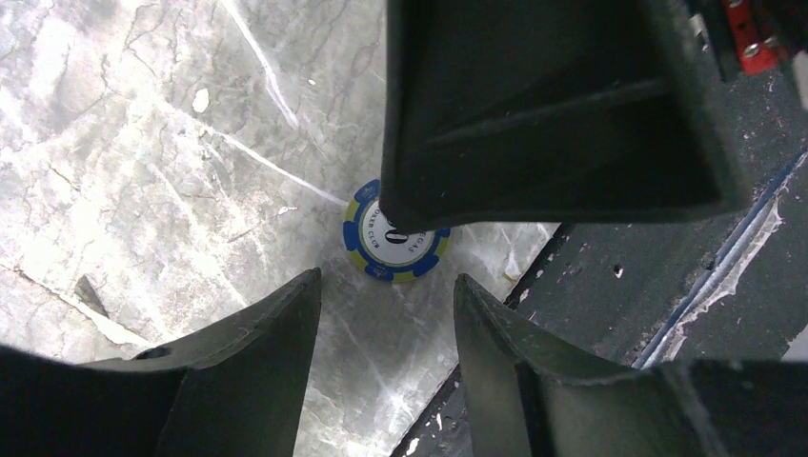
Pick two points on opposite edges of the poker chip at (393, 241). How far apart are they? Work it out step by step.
Physical size ≈ 3.9 cm
Endpoints: (347, 209), (432, 268)
Size in pixels = √((432 − 347)² + (268 − 209)²) = 103 px
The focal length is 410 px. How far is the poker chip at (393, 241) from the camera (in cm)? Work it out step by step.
Depth = focal length × physical size / size in pixels = 410 × 3.9 / 103 = 15.5 cm
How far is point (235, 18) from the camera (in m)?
0.138
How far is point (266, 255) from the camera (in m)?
0.150
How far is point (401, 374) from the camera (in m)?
0.163
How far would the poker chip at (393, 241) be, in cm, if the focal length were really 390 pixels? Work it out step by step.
Depth = focal length × physical size / size in pixels = 390 × 3.9 / 103 = 14.8 cm
